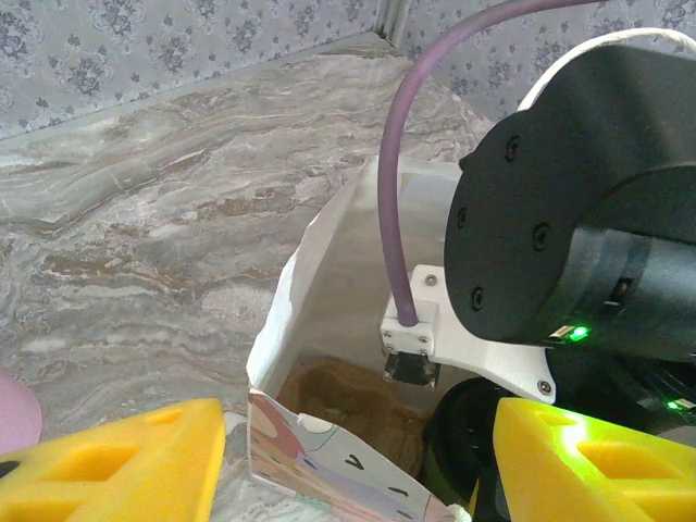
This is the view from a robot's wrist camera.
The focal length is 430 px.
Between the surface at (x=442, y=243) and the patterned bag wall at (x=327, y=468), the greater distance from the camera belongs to the surface at (x=442, y=243).
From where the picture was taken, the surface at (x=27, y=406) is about 325 millimetres away.
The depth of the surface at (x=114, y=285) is 418 millimetres.
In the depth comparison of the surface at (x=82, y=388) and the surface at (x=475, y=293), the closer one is the surface at (x=475, y=293).
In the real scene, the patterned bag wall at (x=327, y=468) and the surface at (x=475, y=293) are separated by 98 millimetres, point to point.
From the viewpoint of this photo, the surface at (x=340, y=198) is 188 millimetres away.
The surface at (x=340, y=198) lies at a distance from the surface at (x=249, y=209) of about 337 millimetres.
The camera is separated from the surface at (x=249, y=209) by 502 millimetres.
